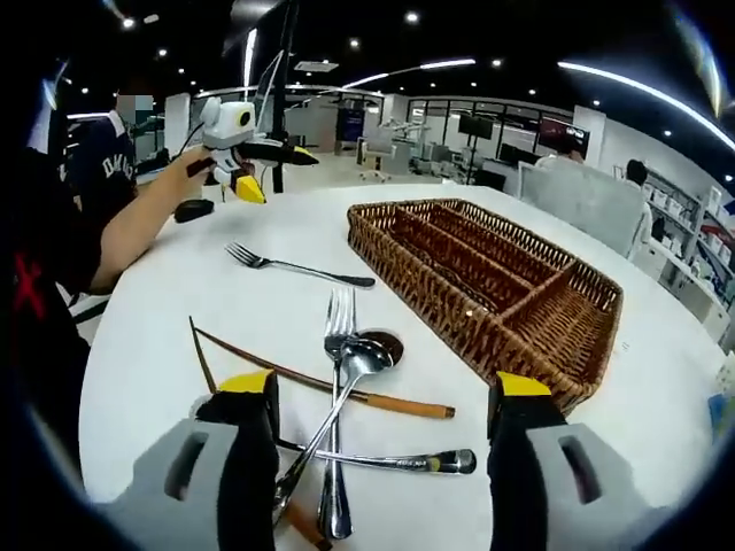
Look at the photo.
Q1. Quick one: the single fork at [295, 266] or the steel utensil at [384, 462], which is farther out from the camera?
A1. the single fork

Q2. How much extra distance from the camera does point [315, 289] have compared with point [407, 388]? Use m.
A2. approx. 0.090 meters

Q3. Camera-to-spoon at [364, 355] range? Use m.
A3. approx. 0.167 meters

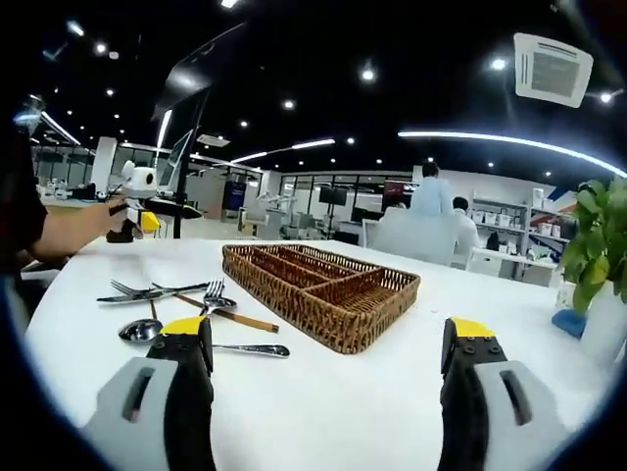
Q4. Quick one: the tray at [323, 289] or point [333, 162], which is farther out from the camera?
A4. point [333, 162]

Q5. How much extra distance from the camera does point [254, 247] have compared with point [395, 347]? Use m.
A5. approx. 0.239 meters

Q6. Camera-to-point [214, 274] range? Use m.
A6. approx. 0.378 meters

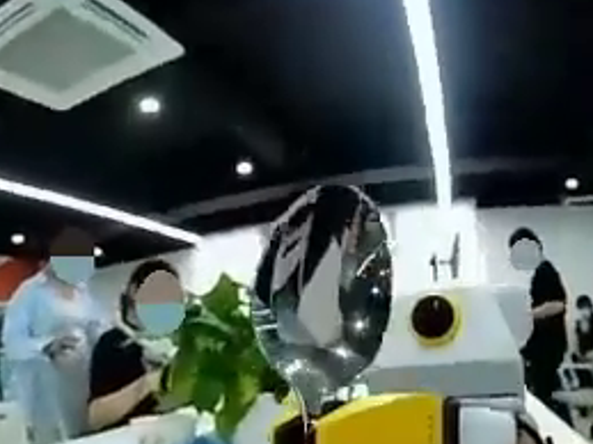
Q7. Quick one: the small plant at [216, 369] or point [30, 33], which is farther out from the camera?
A7. point [30, 33]

Q8. How much extra distance from the camera does point [124, 115] have compared with point [443, 303]? Use m.
A8. approx. 3.297 meters

Q9. Camera-to-point [113, 17] range? Use m.
A9. approx. 2.050 meters

